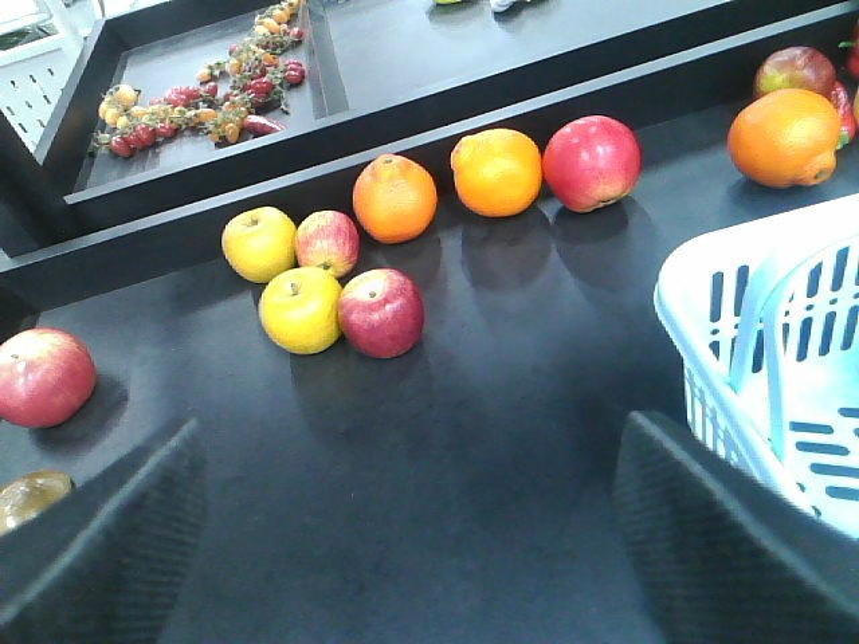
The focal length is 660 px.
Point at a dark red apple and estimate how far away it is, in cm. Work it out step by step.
Pixel: (380, 307)
Opposite edges: (381, 269), (381, 357)
Size in pixels = 357 - 269 = 88 px
True size ≈ 8.0 cm
Depth = focal length × true size / size in pixels = 660 × 8.0 / 88 = 60.0 cm
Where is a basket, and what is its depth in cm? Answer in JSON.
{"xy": [756, 298], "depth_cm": 41.8}
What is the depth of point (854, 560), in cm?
7.6
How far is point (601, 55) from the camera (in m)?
0.821
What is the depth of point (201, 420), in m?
0.604
